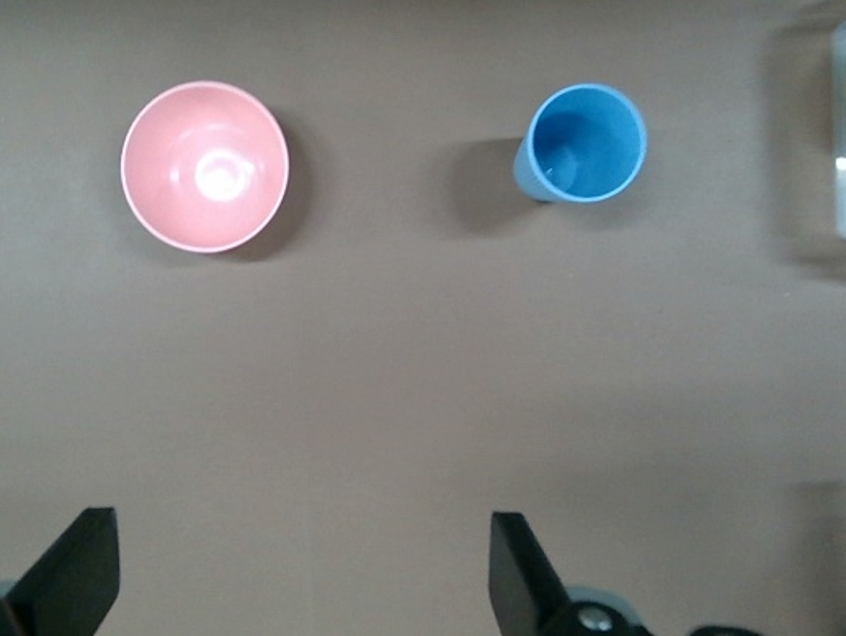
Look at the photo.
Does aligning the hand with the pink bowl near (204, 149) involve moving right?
no

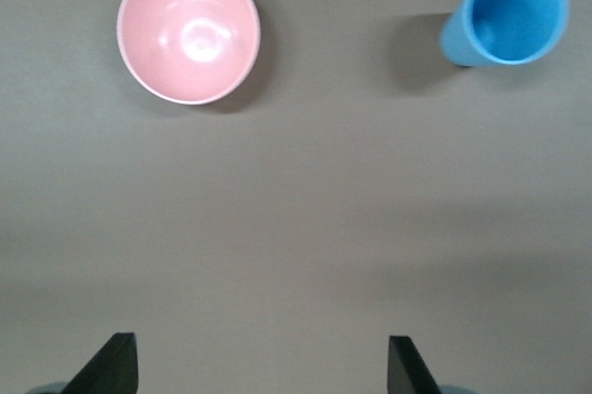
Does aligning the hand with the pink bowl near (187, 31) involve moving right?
no

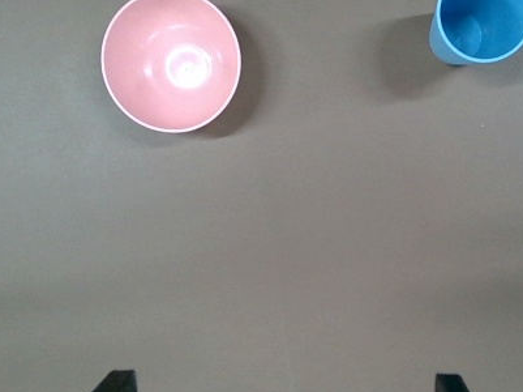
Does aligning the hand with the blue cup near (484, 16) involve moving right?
yes

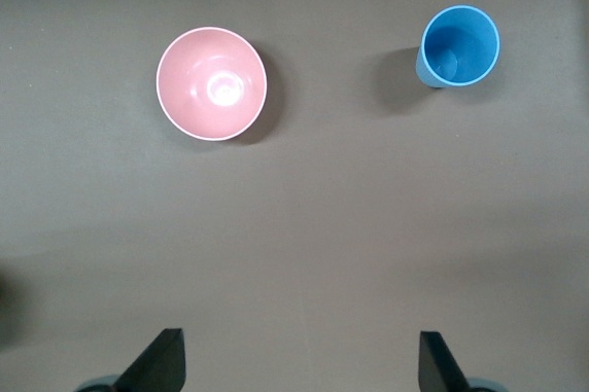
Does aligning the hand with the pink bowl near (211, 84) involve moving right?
no

